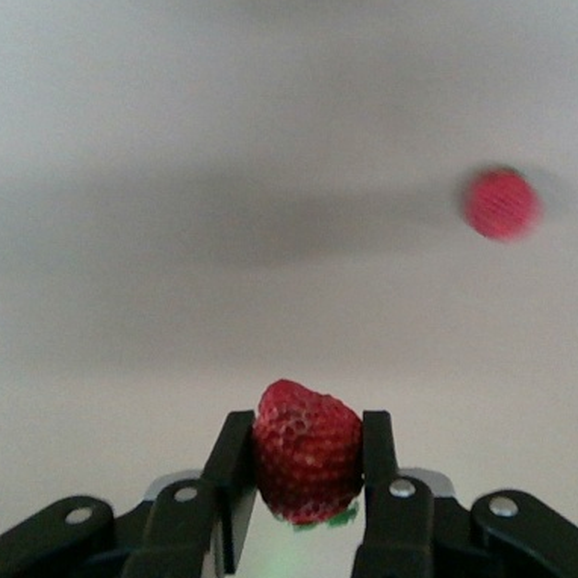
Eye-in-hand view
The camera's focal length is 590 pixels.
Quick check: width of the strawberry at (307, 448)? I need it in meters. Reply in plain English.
The span of the strawberry at (307, 448) from edge to edge is 0.026 meters.
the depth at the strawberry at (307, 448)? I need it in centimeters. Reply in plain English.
Measured from the camera, the strawberry at (307, 448) is 13.6 centimeters away.
